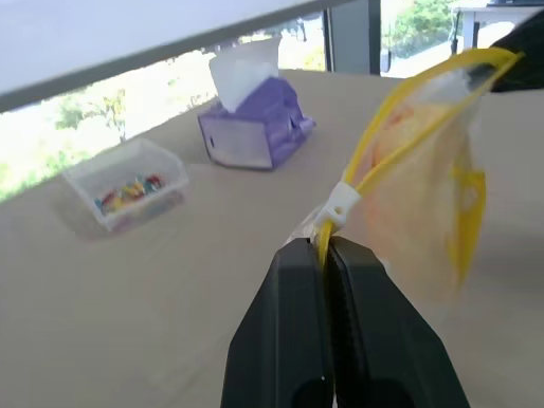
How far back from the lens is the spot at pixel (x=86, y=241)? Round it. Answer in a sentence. The camera is separated from the spot at pixel (x=86, y=241) by 16 inches.
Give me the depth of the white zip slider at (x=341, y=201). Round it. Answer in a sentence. The white zip slider at (x=341, y=201) has a depth from the camera of 4 inches.
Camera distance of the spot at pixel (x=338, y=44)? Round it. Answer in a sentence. Seen from the camera, the spot at pixel (x=338, y=44) lies at a depth of 51 inches.
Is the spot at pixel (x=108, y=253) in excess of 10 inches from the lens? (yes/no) Yes
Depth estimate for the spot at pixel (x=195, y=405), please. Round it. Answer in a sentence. The depth of the spot at pixel (x=195, y=405) is 9 inches.
